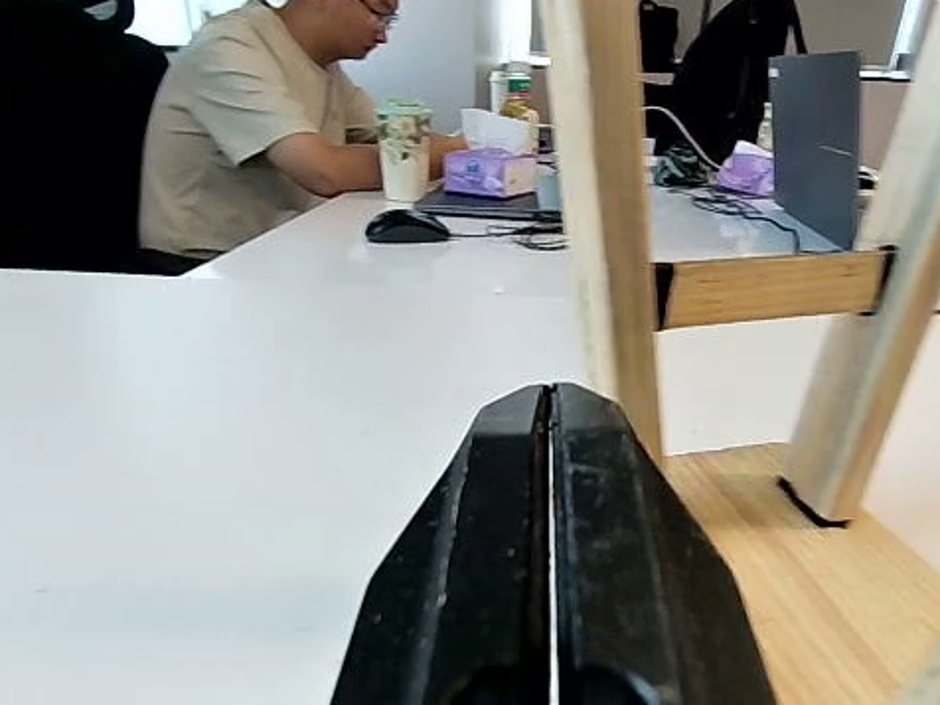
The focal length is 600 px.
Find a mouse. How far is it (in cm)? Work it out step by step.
Location: (399, 226)
Edges: (368, 226), (445, 226)
Size in the image = 445 - 368 = 77 px
True size: about 9.7 cm
Distance from the camera = focal length * true size / size in the image = 600 * 9.7 / 77 = 75.6 cm
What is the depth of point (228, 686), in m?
0.22
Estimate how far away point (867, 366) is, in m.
0.25
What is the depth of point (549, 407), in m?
0.09
